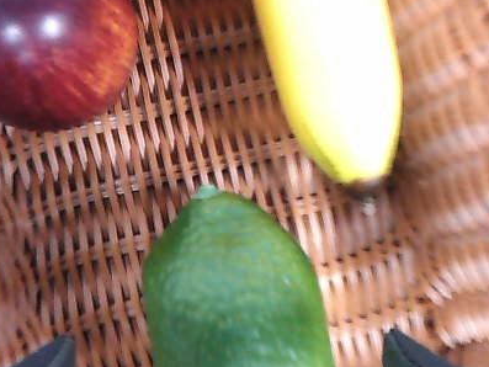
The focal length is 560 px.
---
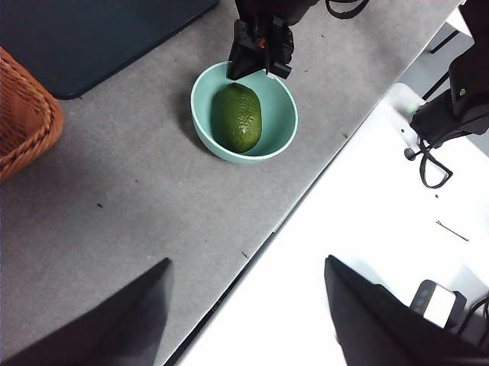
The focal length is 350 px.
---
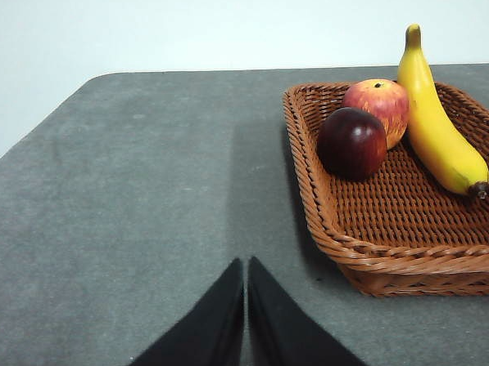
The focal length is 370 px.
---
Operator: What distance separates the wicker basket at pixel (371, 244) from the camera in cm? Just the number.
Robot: 20.7
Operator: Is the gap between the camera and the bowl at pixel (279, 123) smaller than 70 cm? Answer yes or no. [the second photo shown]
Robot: Yes.
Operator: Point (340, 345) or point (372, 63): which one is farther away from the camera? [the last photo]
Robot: point (372, 63)
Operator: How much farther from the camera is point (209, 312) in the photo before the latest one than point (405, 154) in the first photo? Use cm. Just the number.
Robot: 16.6
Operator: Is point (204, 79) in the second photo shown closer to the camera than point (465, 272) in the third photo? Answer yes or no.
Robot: No.
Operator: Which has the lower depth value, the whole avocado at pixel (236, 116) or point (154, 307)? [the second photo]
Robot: point (154, 307)
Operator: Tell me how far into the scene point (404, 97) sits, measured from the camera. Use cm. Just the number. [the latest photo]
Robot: 36.7
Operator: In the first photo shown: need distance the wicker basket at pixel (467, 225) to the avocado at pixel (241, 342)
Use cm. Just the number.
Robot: 8.2
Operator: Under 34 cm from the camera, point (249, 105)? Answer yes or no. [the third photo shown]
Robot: No.
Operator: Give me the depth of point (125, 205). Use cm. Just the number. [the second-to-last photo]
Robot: 35.8
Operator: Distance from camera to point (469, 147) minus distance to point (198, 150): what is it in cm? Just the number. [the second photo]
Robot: 14.4
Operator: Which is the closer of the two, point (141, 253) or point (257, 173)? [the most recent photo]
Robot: point (141, 253)
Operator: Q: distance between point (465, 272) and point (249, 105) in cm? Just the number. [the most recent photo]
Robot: 40.3
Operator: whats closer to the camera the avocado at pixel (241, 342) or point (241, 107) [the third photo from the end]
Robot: avocado at pixel (241, 342)
